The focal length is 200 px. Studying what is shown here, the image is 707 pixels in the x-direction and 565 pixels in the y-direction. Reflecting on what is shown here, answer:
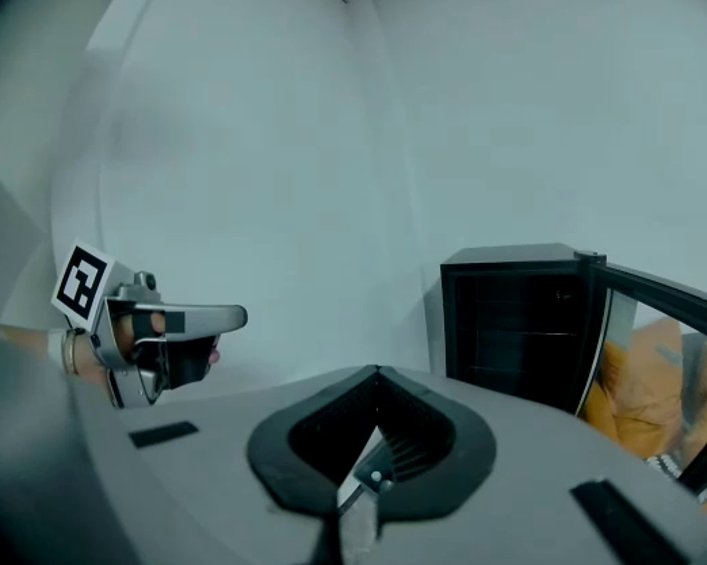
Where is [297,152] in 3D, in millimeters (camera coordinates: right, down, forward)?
(-181, -392, 553)

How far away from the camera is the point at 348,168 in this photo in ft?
2.37

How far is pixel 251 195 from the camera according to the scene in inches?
18.34

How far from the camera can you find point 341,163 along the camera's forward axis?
697 millimetres

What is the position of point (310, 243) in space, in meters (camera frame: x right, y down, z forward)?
(-0.132, -0.119, 0.617)

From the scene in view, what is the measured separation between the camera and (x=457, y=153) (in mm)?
643

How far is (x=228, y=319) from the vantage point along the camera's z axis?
0.18m

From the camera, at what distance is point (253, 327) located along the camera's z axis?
19.28 inches

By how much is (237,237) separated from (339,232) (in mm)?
344

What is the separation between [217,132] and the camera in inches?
14.71

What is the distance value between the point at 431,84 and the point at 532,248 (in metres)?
0.78

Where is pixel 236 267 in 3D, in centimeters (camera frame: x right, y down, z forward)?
(-27.5, -3.2, 45.4)

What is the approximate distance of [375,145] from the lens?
31.59 inches

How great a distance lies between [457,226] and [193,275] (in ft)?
2.81

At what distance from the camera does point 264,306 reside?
0.51 meters

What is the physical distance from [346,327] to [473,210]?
0.66 meters

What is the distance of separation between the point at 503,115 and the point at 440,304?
823mm

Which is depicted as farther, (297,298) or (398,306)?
(398,306)

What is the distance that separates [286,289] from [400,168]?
2.162ft

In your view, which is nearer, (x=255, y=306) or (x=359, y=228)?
(x=255, y=306)

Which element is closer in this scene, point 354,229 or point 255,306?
point 255,306
